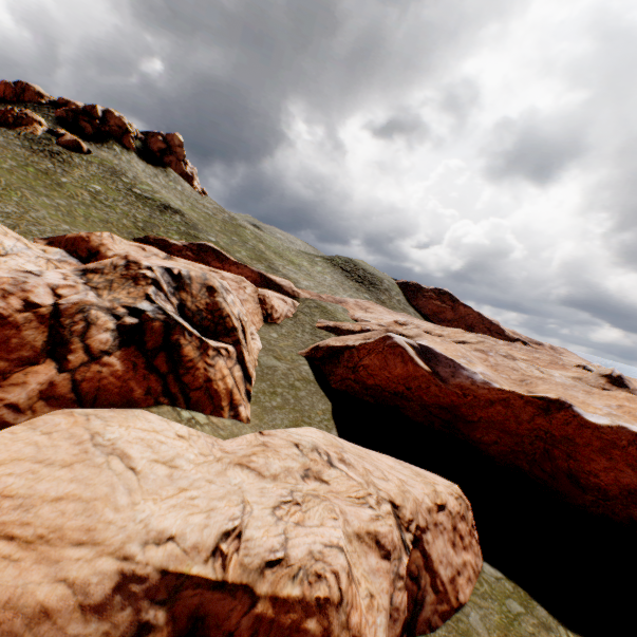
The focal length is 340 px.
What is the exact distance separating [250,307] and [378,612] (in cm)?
2336

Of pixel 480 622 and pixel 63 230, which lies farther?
pixel 63 230

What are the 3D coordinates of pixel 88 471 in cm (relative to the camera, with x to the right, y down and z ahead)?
(-639, 426, 926)

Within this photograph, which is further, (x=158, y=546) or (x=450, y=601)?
(x=450, y=601)

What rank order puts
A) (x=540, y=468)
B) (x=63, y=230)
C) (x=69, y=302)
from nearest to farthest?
1. (x=69, y=302)
2. (x=540, y=468)
3. (x=63, y=230)

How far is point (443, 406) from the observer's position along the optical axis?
77.1 ft

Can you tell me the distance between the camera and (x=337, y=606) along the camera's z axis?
26.3 ft

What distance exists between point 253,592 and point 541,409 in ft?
68.2

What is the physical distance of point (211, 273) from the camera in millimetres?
29427

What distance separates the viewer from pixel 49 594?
273 inches

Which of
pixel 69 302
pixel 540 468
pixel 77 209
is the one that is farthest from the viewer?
pixel 77 209

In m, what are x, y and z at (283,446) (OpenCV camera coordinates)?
(-1.38, 5.05, 13.23)

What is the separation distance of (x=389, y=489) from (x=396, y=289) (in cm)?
5763

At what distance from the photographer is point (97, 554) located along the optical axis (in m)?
7.75

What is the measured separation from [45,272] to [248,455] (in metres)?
11.5

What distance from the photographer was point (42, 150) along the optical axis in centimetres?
4271

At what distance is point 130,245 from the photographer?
2599cm

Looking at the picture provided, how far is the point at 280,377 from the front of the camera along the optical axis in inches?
931

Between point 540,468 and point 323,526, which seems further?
point 540,468

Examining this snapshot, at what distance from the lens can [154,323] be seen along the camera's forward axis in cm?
1456

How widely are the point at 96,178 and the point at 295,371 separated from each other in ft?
130

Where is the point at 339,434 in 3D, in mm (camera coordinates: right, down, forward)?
(1278, 7071, 20405)

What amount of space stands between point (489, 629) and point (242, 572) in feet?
37.5
